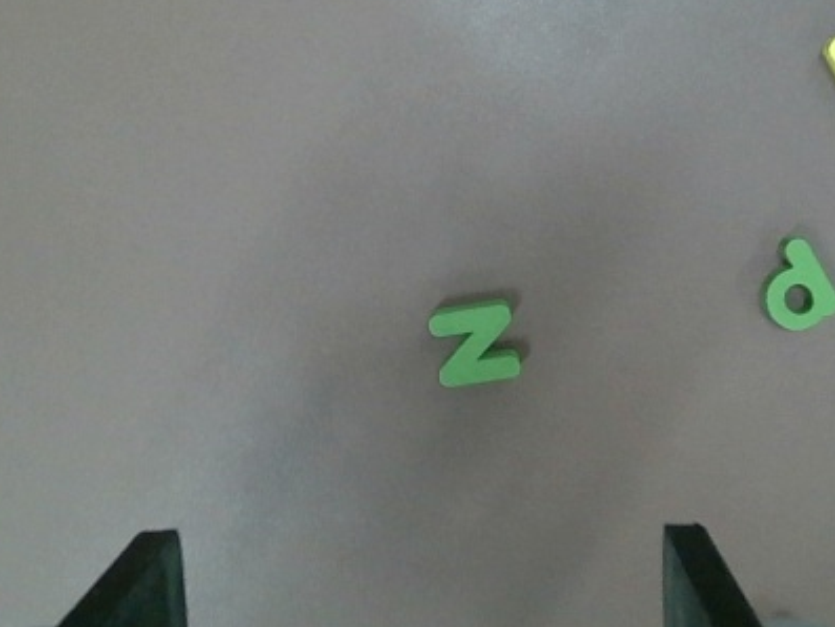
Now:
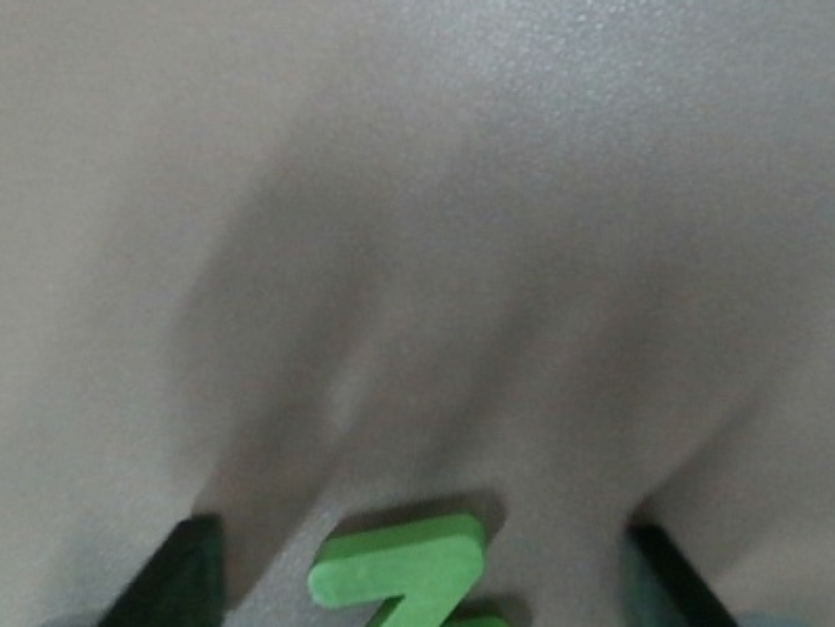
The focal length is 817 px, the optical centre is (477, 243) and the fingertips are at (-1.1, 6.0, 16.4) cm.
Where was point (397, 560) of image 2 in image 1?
[470, 315]
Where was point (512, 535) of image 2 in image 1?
[523, 310]
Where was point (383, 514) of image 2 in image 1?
[463, 297]
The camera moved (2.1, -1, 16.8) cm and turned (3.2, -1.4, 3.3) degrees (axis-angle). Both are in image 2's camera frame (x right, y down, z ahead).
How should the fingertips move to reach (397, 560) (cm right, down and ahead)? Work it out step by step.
Match in image 1: (470, 315)
Lens distortion: small
With the camera's turn undone = (470, 315) rotated by (-3.2, 1.4, -3.3) degrees = (495, 361)
Parallax in y = 361 - 560 = -199 px
Pixels from centre = 361 - 243 = 118 px
Depth = (focal length * move down - pixels from centre * move ahead) / parallax = (817 * (-1) - 118 * 16.8) / (-199) = (-817 - 1982.4) / (-199) = -2799.4 / (-199) = 14.1 cm
Right of the camera = (x - centre x) * depth / focal length = (397 - 477) * 14.1 / 817 = -1.4 cm
Down from the camera = (y - centre y) * depth / focal length = (560 - 243) * 14.1 / 817 = 5.5 cm
From the fingertips = (right, down, depth) - fingertips = (-1.4, 5.5, 14.1) - (-1.1, 6.0, 16.4) = (-0.3, -0.5, -2.3) cm
Is that point where the fingertips would close? yes
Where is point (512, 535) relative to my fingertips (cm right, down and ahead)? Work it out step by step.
Match in image 1: (523, 310)
Lens distortion: small
With the camera's turn undone = (523, 310) rotated by (-3.2, 1.4, -3.3) degrees = (549, 353)
Parallax in y = 353 - 535 = -182 px
Pixels from centre = 353 - 243 = 110 px
Depth = (focal length * move down - pixels from centre * move ahead) / parallax = (817 * (-1) - 110 * 16.8) / (-182) = (-817 - 1848) / (-182) = -2665 / (-182) = 14.6 cm
Right of the camera = (x - centre x) * depth / focal length = (512 - 477) * 14.6 / 817 = 0.6 cm
Down from the camera = (y - centre y) * depth / focal length = (535 - 243) * 14.6 / 817 = 5.2 cm
From the fingertips = (right, down, depth) - fingertips = (0.6, 5.2, 14.6) - (-1.1, 6.0, 16.4) = (1.7, -0.8, -1.8) cm
Is that point where the fingertips would close? yes
